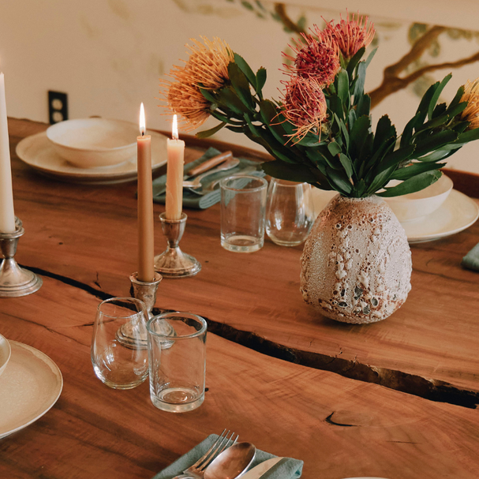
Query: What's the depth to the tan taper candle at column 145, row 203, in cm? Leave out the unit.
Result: 133.8
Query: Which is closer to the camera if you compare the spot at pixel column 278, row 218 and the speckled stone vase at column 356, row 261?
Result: speckled stone vase at column 356, row 261
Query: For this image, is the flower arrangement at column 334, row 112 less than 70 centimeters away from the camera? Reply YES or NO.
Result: NO
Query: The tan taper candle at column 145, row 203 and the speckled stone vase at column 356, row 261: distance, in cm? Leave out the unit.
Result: 28.0
